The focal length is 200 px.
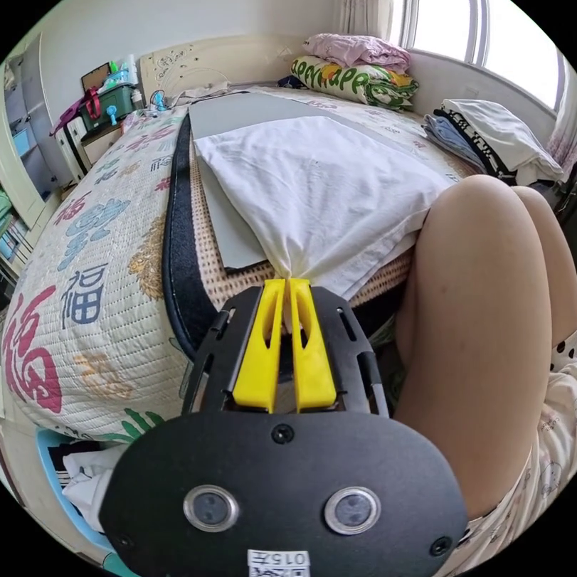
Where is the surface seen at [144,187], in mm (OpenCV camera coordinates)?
(-445, -304, 471)

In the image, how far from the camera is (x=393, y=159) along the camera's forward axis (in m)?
0.41

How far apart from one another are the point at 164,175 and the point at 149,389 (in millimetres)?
591

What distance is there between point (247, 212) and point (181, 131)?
0.91 m

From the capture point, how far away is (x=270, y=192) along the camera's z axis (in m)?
0.33

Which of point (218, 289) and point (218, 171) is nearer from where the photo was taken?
point (218, 289)

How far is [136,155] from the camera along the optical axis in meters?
0.62

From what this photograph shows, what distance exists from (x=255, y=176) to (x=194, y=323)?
0.30 meters

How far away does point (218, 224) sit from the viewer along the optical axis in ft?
1.08

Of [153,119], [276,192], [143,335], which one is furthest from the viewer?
[153,119]

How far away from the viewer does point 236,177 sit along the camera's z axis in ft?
1.21

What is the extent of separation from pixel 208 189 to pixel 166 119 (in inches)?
56.95

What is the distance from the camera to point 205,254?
302mm

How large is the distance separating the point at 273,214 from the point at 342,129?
525 millimetres

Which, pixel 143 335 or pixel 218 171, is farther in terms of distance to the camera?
pixel 218 171

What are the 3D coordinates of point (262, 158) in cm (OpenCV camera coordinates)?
(-5.9, -29.7, 39.9)

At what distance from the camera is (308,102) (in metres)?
1.08

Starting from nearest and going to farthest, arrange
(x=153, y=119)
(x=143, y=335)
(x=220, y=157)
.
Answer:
1. (x=143, y=335)
2. (x=220, y=157)
3. (x=153, y=119)

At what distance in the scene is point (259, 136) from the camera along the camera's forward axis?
46.6 centimetres

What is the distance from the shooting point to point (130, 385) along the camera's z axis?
25.3cm

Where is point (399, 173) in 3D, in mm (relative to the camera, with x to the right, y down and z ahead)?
(244, -248, 355)

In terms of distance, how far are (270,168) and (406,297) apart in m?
0.38

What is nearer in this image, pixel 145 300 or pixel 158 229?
pixel 145 300
